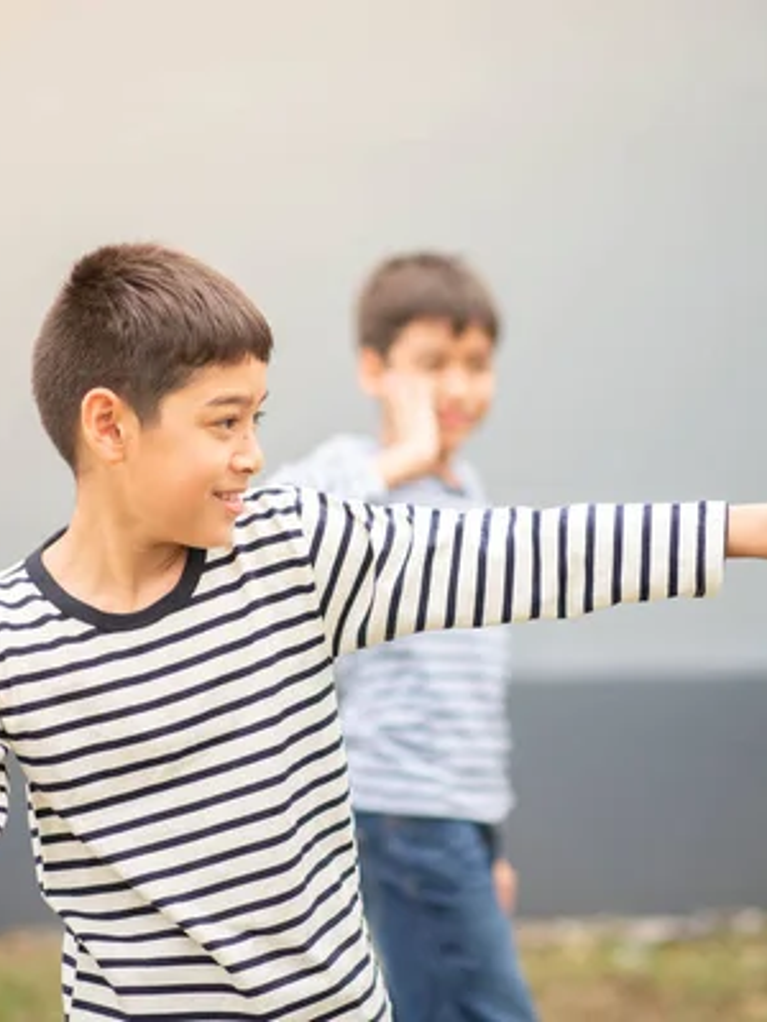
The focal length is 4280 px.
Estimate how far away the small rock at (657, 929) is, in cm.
1008.6
